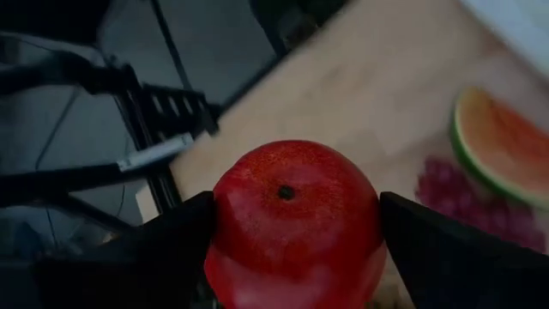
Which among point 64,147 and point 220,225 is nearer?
point 220,225

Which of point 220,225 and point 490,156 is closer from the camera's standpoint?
point 220,225

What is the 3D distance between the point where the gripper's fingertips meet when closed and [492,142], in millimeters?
254

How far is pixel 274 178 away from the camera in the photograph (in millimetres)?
100

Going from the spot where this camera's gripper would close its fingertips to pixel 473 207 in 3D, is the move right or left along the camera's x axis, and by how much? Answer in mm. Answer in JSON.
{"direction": "right", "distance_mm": 182}

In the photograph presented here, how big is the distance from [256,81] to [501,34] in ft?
1.064

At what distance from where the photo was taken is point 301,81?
1.371ft

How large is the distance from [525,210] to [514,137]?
70mm

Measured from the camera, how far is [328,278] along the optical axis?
0.289 feet

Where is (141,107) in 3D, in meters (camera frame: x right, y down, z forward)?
(-0.324, -0.118, 0.662)

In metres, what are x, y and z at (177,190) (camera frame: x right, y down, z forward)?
(-0.224, 0.074, 0.627)

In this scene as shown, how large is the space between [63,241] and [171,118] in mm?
3299

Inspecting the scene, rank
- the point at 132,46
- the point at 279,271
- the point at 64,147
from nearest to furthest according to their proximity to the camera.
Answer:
the point at 279,271 → the point at 132,46 → the point at 64,147

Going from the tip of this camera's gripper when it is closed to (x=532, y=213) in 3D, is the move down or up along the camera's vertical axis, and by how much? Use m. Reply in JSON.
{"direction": "down", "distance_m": 0.034}

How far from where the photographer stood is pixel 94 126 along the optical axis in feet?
9.010

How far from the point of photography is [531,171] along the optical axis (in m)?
0.247

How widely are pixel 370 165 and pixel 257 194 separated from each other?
0.301 m

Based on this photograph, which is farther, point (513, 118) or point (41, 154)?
point (41, 154)

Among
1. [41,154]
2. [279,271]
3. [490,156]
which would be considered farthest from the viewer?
[41,154]

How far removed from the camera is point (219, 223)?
9.7 centimetres

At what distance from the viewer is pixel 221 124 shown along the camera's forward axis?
0.527 metres

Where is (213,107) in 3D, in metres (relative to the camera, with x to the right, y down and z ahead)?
(-0.122, -0.095, 0.537)

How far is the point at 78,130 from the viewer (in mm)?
3003

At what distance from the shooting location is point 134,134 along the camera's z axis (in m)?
0.682

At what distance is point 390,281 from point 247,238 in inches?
13.12

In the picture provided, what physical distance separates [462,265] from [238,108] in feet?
1.518

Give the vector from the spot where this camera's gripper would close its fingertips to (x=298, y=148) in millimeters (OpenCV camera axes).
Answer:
(-1, -23, 2)
